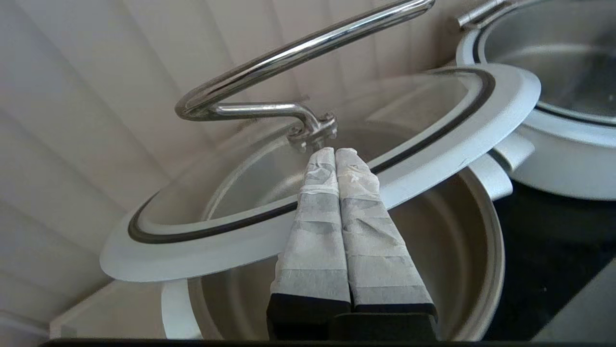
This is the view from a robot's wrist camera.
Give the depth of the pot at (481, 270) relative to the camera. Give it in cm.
~28.9 centimetres.
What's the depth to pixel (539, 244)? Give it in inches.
~15.0 inches.
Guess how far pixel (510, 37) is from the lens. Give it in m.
~0.503 metres.
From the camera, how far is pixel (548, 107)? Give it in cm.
~34.3 centimetres.
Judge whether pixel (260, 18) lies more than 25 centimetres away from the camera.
Yes.
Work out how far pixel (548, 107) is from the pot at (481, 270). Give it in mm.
~202 millimetres.
